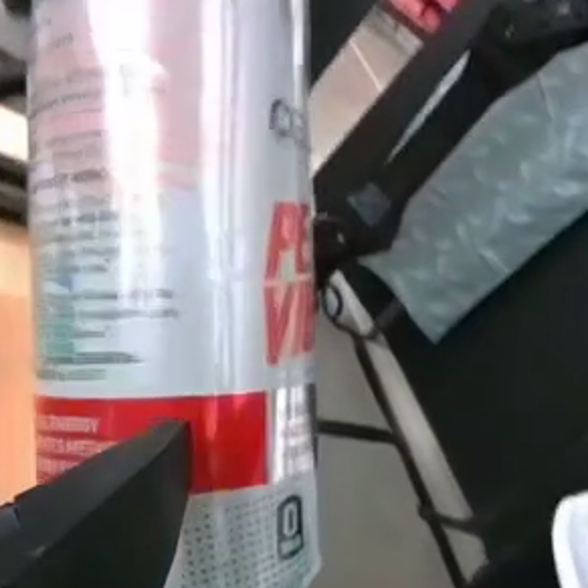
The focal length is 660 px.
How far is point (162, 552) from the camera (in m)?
0.093
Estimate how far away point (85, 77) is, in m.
0.124
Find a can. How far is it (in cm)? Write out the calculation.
Location: (172, 271)
Edge pixels: (35, 319), (312, 313)
Apparent size = √((312 - 35)² + (319 - 313)²) = 277 px
Physical size ≈ 5.6 cm
Depth = focal length · physical size / apparent size = 660 · 5.6 / 277 = 13.3 cm
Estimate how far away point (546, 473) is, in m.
1.990
